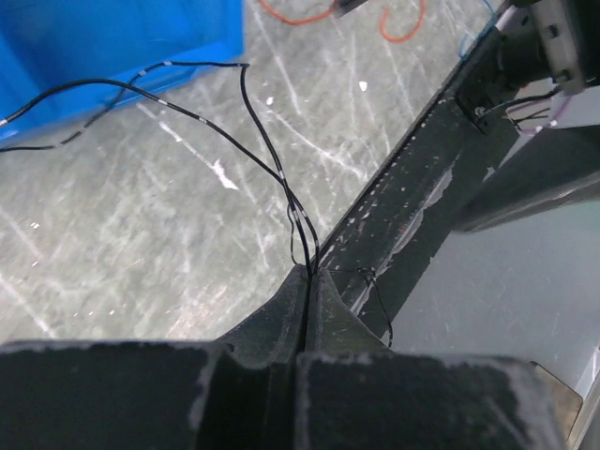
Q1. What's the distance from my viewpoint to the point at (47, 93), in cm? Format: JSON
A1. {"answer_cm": 26.6}

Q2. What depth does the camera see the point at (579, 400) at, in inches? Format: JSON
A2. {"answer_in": 24.5}

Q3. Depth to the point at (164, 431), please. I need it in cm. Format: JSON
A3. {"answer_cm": 3.1}

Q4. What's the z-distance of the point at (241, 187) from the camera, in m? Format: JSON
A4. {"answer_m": 0.385}

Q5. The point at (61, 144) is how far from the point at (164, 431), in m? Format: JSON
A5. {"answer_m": 0.354}

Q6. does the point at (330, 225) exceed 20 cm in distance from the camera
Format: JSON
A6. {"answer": true}

